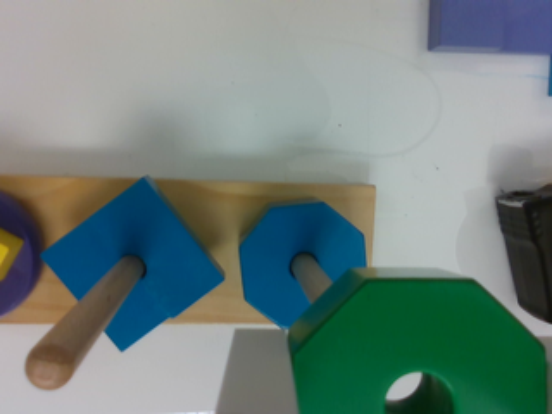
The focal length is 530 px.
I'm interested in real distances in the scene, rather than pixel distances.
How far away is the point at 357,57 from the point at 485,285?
169 mm

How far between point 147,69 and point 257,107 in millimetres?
70

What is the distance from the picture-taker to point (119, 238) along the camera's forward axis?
27.5 centimetres

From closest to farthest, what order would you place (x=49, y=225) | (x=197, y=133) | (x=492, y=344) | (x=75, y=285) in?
(x=492, y=344), (x=75, y=285), (x=49, y=225), (x=197, y=133)

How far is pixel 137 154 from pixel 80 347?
0.182 metres

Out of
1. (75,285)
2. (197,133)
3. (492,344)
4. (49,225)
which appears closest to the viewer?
(492,344)

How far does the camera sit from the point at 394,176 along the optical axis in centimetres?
33.8

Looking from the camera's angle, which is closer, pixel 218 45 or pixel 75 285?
pixel 75 285

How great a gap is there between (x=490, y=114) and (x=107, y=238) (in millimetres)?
244

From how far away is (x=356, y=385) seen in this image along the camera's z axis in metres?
0.111

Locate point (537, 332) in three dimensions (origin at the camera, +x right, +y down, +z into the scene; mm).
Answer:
(172, 83, 353)

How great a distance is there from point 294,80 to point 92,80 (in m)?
0.121

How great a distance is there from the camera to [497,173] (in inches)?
13.47

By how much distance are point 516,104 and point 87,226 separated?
0.269 m

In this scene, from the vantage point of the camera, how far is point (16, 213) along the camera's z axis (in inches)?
11.46

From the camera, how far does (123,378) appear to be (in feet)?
1.114

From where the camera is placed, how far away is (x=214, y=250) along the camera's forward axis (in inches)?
12.49

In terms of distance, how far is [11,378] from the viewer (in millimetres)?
334

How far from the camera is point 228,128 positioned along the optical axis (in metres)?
0.328

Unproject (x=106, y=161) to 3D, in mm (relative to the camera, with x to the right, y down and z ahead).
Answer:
(-104, -27, 324)

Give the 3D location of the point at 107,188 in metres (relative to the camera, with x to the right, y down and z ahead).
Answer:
(-0.098, -0.010, 0.307)

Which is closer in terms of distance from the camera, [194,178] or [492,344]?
[492,344]

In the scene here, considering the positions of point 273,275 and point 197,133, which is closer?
point 273,275
